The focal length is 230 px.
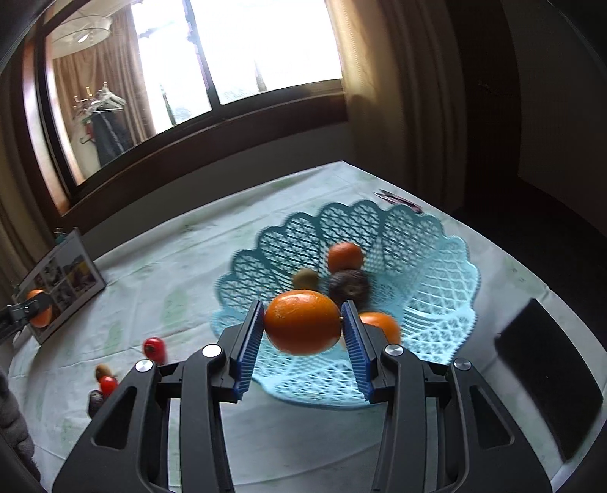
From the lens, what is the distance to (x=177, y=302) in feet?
0.906

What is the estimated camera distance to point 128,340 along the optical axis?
0.767 ft

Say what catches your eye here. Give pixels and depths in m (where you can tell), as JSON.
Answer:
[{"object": "green fruit", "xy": [305, 278], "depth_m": 0.225}, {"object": "light blue basket", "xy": [429, 273], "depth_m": 0.190}, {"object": "dark passion fruit", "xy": [347, 286], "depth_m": 0.198}, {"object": "orange fruit", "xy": [383, 326]}]

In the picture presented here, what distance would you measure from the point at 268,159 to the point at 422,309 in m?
0.691

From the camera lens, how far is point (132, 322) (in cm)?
26.1

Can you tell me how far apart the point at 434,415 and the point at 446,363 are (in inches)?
2.41

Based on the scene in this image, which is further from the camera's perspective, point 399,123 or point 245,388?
point 399,123

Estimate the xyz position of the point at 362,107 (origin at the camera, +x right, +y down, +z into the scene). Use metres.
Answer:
(0.220, -0.500, 0.696)

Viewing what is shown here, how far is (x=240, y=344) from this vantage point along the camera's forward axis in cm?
8.2

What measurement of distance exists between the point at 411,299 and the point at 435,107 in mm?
815

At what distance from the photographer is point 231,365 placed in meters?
0.072

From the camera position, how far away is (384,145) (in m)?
0.729

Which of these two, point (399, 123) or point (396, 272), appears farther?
point (399, 123)

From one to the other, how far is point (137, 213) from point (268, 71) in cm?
69.3

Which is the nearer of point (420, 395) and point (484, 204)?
point (420, 395)

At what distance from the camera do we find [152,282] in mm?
325

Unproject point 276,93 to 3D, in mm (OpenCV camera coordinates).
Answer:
(-88, -570, 714)

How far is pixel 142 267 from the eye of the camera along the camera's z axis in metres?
0.372
